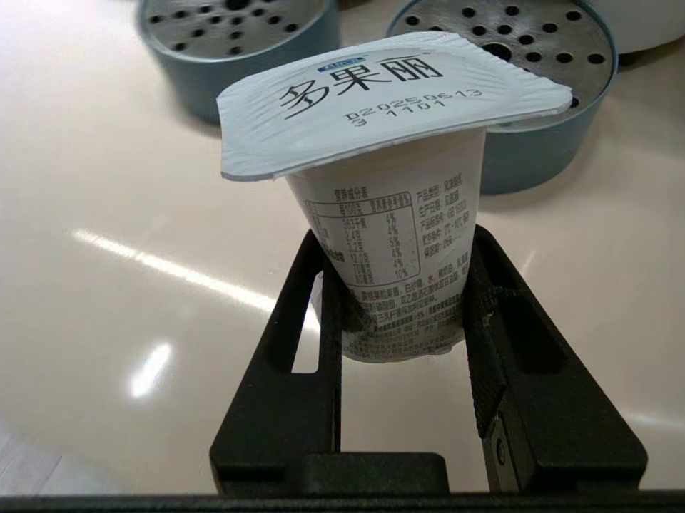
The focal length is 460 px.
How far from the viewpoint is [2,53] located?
1.259 ft

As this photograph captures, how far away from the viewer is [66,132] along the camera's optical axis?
329mm

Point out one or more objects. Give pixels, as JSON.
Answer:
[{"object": "cup", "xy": [387, 207]}]

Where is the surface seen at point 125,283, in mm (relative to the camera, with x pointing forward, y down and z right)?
(263, 15, -122)

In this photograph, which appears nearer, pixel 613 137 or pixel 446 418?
pixel 446 418

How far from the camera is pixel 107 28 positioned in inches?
15.20

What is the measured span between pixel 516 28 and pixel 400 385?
8.20 inches

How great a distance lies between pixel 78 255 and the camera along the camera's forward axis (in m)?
0.276

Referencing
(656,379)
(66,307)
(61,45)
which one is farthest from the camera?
(61,45)

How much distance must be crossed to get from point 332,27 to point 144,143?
146 millimetres

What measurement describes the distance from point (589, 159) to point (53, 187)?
33.6cm

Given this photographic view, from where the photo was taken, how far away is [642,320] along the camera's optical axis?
0.218m

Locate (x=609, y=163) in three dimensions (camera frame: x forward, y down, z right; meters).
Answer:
(0.265, -0.055, 0.157)

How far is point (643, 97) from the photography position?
284 millimetres

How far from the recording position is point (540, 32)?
253mm

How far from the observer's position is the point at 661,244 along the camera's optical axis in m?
0.236

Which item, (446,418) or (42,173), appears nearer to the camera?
(446,418)
